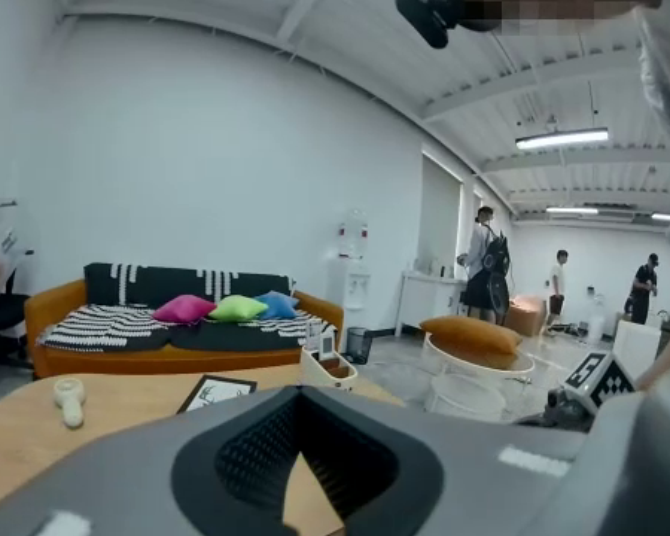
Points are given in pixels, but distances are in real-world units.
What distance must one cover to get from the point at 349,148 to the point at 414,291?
1.725m

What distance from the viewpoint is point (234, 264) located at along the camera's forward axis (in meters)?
1.588

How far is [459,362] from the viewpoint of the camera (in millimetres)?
936

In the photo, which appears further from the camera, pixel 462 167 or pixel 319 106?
pixel 462 167

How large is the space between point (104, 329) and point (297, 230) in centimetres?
152.3

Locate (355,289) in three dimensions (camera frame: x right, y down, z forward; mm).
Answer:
(175, 185, 1942)

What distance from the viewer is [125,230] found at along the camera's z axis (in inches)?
43.54

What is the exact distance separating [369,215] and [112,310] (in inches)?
91.69

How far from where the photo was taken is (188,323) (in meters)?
1.017

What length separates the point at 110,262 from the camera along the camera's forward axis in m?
1.056

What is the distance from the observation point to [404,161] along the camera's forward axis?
2622 mm

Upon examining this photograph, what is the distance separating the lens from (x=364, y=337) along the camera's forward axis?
185.5 centimetres

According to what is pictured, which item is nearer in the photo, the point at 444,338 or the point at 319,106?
the point at 444,338

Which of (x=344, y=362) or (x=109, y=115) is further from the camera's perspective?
(x=109, y=115)

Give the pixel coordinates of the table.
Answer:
(6, 451)

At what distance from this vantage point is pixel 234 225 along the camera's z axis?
156.4 centimetres

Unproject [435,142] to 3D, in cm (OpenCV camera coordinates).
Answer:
(152.5, -183.9, 303.7)

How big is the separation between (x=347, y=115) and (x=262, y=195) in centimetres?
129.5
